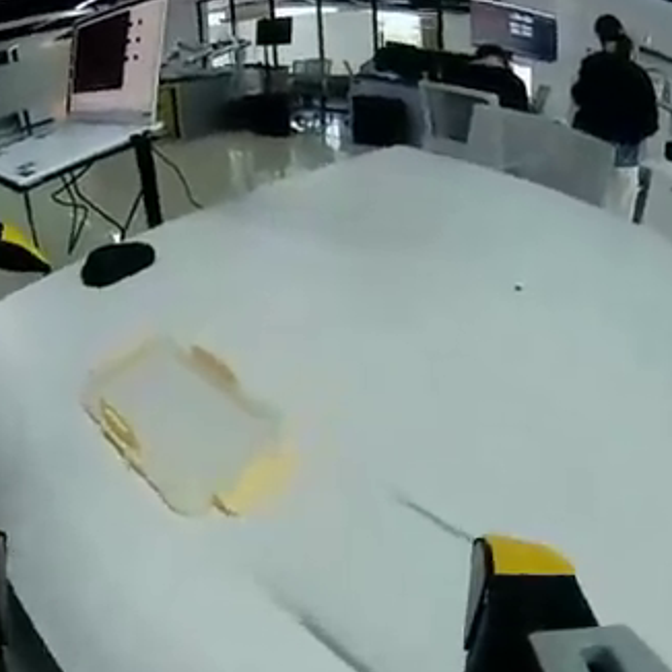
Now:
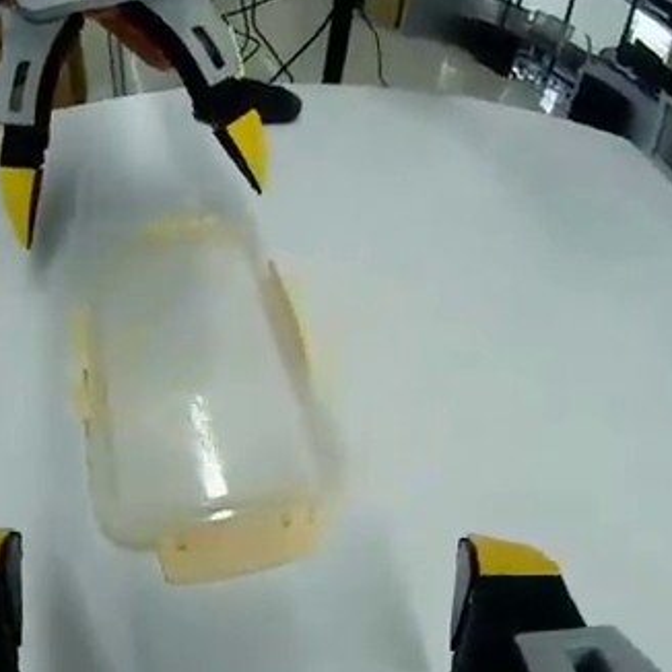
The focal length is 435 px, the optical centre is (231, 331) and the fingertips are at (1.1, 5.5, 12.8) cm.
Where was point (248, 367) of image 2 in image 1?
[198, 399]
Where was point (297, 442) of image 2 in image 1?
[246, 419]
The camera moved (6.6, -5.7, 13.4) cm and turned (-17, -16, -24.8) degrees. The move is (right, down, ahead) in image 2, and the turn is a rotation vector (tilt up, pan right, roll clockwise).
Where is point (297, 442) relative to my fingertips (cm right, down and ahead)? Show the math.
In image 1: (246, 419)
Lens distortion: small
Corrected for the turn = (246, 419) rotated by (17, 16, 24.8) degrees = (356, 318)
Parallax in y = 318 - 442 = -124 px
Pixels from centre = 318 - 331 = -13 px
Depth = (focal length * move down - pixels from centre * move ahead) / parallax = (435 * (-5.7) - (-13) * 13.4) / (-124) = (-2479.5 - (-174.2)) / (-124) = -2305.3 / (-124) = 18.6 cm
Right of the camera: about 2.9 cm
Down from the camera: about 4.9 cm
From the fingertips = (right, down, depth) - fingertips = (2.9, 4.9, 18.6) - (1.1, 5.5, 12.8) = (1.8, -0.6, 5.8) cm
Between the fingers? no
